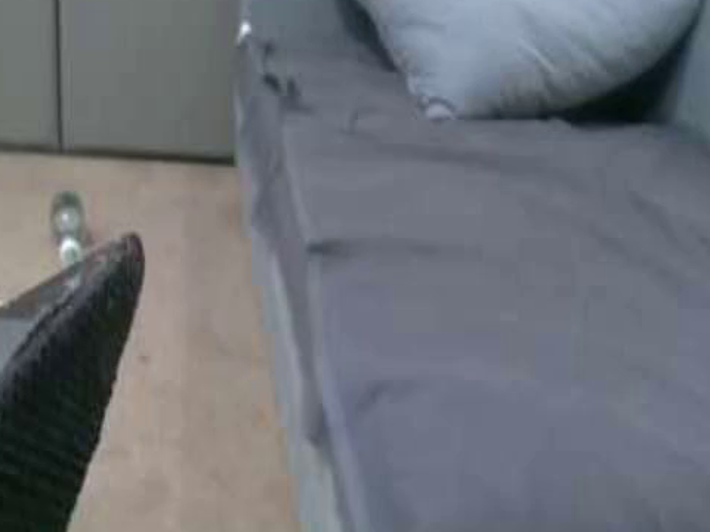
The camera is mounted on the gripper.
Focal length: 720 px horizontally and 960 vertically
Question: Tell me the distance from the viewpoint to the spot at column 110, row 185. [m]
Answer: It's roughly 1.549 m from the lens.

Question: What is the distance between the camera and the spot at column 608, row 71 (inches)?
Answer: Around 42.2 in.

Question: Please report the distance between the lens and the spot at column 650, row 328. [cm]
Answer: I'd estimate 55.8 cm.

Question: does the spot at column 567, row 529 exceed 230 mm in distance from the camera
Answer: yes

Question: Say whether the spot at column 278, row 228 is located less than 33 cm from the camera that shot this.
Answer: no

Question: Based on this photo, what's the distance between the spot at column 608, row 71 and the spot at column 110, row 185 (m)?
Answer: roughly 1.011 m

